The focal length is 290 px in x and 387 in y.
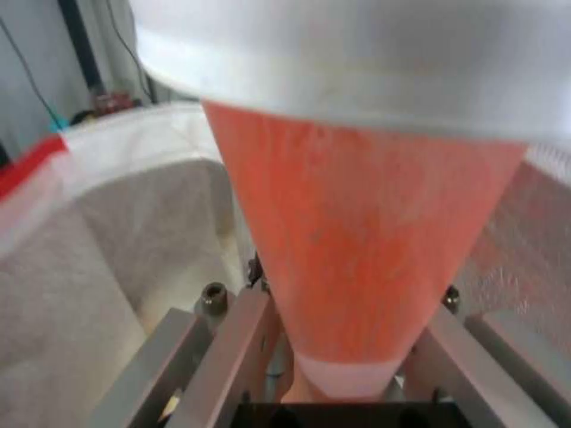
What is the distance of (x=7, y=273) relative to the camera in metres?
0.13

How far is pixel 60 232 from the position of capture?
0.509 feet

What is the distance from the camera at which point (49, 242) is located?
0.493ft

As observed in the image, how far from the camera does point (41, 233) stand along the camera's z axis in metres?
0.15

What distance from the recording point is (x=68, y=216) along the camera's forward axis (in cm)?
15.9

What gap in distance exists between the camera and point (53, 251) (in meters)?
0.15

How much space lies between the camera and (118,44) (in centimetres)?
113.7

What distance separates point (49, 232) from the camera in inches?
5.90

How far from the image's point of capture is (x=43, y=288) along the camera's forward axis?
149 mm
